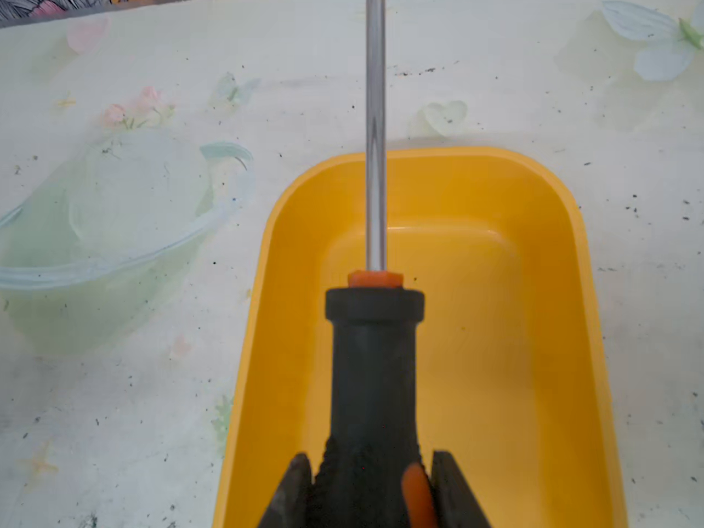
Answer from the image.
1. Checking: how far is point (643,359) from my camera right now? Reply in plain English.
From the lens, point (643,359) is about 19.9 cm away.
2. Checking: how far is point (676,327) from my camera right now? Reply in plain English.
From the lens, point (676,327) is about 20.1 cm away.
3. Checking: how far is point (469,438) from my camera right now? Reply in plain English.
From the lens, point (469,438) is about 20.8 cm away.
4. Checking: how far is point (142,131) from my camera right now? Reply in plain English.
From the lens, point (142,131) is about 35.7 cm away.
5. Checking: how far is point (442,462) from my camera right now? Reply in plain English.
From the lens, point (442,462) is about 8.6 cm away.
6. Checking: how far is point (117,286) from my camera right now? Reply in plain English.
From the lens, point (117,286) is about 30.4 cm away.
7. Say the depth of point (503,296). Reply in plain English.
The estimated depth of point (503,296) from the camera is 22.7 cm.
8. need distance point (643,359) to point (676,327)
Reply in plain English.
Point (643,359) and point (676,327) sit about 2.7 cm from each other.
